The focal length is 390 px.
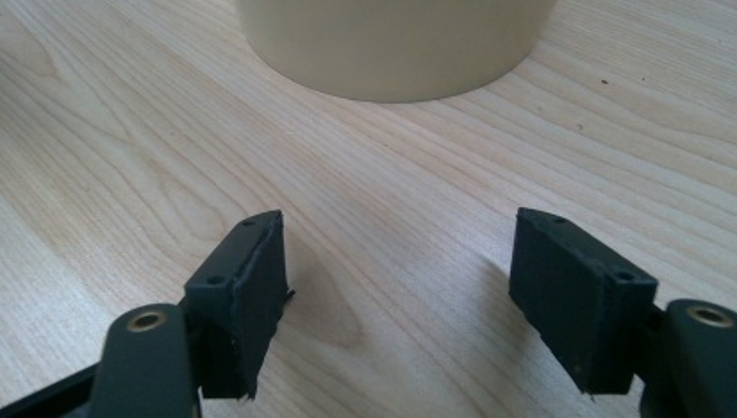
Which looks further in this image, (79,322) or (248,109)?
(248,109)

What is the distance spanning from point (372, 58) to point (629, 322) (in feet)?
0.333

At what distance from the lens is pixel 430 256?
111mm

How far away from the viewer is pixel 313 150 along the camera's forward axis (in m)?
0.130

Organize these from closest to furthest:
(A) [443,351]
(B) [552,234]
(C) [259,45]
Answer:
(B) [552,234] < (A) [443,351] < (C) [259,45]

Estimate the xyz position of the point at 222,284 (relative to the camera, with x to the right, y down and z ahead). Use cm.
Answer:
(-2.3, 1.2, 6.1)

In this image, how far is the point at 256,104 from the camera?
141 millimetres

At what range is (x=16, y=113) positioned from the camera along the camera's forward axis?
0.139 meters

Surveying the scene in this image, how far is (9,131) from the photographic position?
0.135 meters

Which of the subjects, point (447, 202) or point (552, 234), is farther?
point (447, 202)

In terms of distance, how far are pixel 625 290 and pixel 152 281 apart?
0.363ft

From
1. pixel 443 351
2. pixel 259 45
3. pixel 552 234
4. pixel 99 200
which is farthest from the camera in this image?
pixel 259 45

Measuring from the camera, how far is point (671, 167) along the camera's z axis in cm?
12.7

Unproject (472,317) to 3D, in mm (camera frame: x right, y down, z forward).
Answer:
(27, 28, 102)

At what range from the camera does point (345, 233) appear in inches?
4.51

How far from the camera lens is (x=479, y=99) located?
143mm

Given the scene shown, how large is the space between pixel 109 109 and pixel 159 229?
5.9cm

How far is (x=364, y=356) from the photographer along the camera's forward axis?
97 millimetres

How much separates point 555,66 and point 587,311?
0.391ft

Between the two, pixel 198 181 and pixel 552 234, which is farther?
pixel 198 181

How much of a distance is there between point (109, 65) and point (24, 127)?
3.8 centimetres

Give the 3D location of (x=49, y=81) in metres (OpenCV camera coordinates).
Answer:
(-0.124, -0.049, 0.148)
